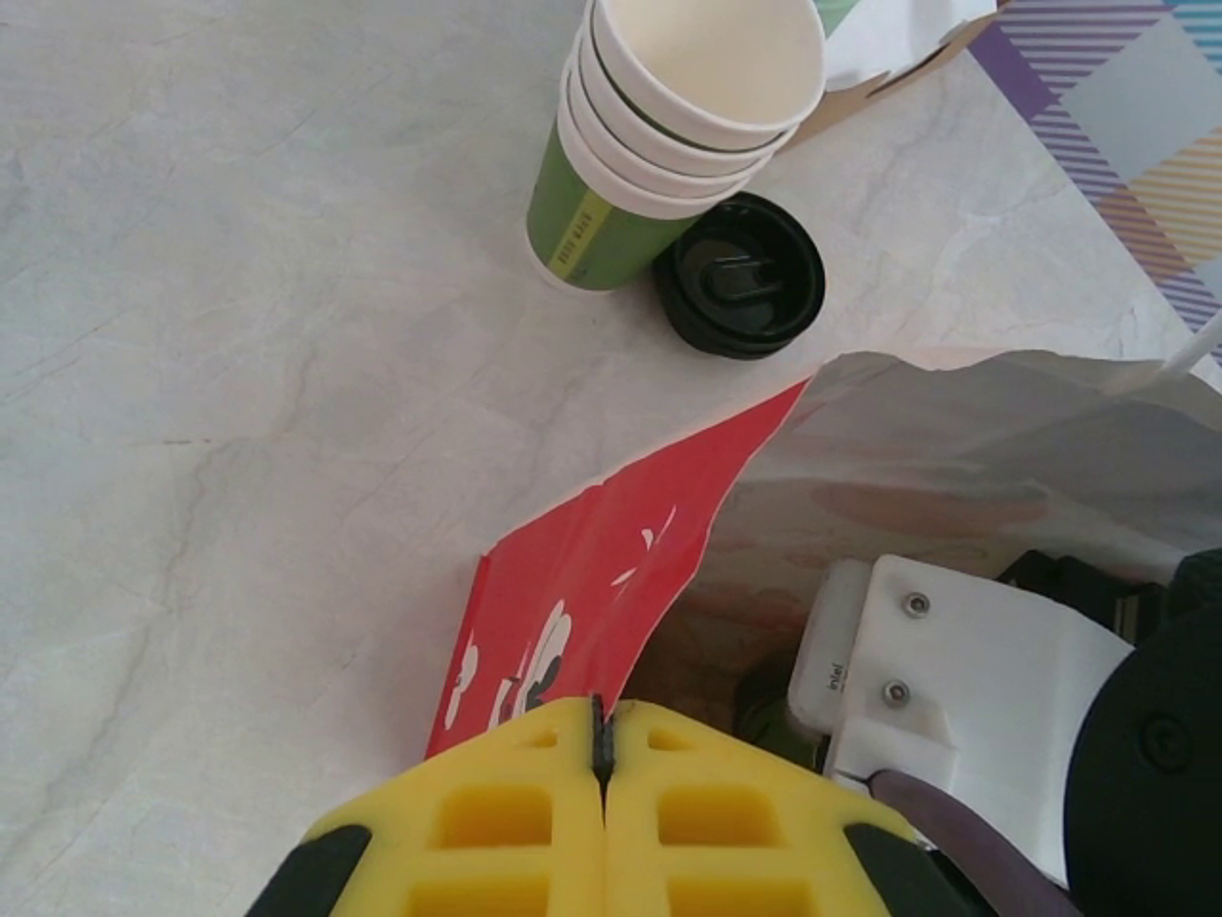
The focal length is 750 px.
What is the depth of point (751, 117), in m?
0.251
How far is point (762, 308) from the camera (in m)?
0.403
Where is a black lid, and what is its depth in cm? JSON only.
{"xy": [739, 281], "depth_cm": 40.2}
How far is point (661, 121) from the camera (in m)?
0.252
